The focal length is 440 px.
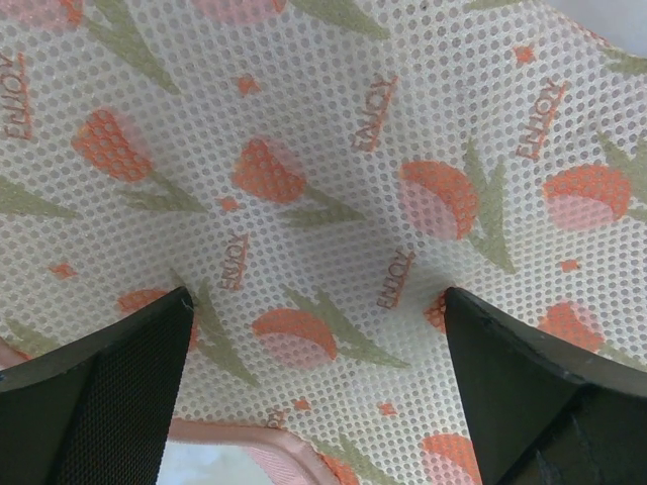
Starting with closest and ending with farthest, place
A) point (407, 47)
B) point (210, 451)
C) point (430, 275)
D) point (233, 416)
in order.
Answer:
1. point (407, 47)
2. point (430, 275)
3. point (233, 416)
4. point (210, 451)

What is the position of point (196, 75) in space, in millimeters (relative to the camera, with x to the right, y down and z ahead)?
(-37, -48, 126)

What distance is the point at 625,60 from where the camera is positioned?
0.120 meters

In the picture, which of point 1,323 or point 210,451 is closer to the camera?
point 1,323

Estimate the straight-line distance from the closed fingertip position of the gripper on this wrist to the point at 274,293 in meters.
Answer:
0.015

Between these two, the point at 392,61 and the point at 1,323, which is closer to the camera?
the point at 392,61

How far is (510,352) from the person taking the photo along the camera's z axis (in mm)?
98

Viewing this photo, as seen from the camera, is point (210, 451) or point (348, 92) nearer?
point (348, 92)

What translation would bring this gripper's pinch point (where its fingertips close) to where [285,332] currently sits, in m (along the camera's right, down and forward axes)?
(-0.011, 0.012, 0.003)

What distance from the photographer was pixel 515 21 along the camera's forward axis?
11.6 centimetres

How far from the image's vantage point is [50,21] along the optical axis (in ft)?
0.383

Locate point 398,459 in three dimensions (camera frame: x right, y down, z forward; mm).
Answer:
(29, 84, 168)

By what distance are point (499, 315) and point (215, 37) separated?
10.9cm

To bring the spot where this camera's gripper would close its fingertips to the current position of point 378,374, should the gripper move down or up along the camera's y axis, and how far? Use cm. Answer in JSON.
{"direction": "down", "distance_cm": 2.8}

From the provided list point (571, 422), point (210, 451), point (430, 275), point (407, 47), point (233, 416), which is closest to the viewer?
point (571, 422)

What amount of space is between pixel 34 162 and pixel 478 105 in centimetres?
13.2

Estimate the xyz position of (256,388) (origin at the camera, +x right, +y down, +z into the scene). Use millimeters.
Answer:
(-25, 54, 160)

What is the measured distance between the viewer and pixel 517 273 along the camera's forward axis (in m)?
0.145

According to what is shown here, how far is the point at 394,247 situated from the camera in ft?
0.459

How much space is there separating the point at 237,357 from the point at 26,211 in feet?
0.271

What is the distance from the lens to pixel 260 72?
4.94 inches

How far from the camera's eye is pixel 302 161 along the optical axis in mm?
133

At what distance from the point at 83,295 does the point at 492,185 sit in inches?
5.38

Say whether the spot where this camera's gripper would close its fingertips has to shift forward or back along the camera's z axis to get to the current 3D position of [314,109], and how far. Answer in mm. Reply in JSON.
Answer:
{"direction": "back", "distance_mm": 22}

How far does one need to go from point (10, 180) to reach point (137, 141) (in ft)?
0.135

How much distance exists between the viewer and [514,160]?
0.129 meters
